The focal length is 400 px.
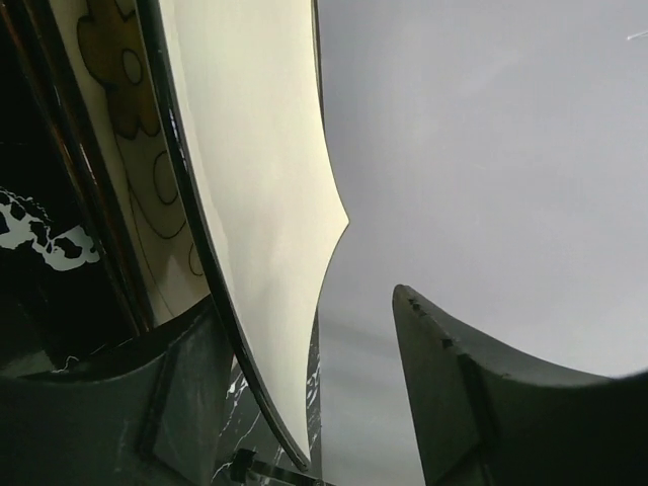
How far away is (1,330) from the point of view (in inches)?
4.96

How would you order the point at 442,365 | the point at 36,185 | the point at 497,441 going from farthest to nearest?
the point at 36,185, the point at 442,365, the point at 497,441

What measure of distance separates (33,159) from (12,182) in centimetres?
1.1

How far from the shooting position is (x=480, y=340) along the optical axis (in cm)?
9.3

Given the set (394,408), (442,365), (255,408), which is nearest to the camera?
(442,365)

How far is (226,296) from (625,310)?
36.7cm

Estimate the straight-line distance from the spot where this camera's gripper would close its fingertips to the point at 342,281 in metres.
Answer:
0.28

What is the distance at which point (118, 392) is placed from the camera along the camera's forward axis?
60 mm

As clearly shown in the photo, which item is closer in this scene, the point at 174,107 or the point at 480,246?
the point at 174,107

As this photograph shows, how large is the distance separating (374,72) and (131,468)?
13.27 inches

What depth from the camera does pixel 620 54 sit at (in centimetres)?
27.7

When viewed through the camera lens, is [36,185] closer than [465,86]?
Yes

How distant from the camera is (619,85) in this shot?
0.28m

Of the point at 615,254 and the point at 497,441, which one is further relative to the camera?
the point at 615,254

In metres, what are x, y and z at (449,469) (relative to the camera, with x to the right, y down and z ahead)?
(0.029, 0.052, 0.091)

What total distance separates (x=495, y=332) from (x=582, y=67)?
0.24 m

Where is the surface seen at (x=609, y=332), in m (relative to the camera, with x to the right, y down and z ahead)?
(0.251, 0.076, 0.346)

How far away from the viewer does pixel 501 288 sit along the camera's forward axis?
1.197 ft

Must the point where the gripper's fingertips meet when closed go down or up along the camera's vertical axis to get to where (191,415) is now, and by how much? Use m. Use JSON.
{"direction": "down", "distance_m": 0.021}

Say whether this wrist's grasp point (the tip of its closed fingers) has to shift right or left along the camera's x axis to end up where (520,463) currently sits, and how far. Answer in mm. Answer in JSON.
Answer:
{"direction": "right", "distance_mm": 34}

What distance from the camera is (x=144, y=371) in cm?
7.1

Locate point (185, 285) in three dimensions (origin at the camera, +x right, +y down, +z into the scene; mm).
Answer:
(-60, 17, 170)

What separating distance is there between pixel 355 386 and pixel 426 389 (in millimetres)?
379

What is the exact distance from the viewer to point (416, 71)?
1.067 feet

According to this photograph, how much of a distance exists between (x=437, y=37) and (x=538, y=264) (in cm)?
21.0

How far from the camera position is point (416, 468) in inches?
18.81

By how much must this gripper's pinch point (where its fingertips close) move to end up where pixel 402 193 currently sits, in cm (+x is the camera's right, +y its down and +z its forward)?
(7.3, -6.8, 21.7)
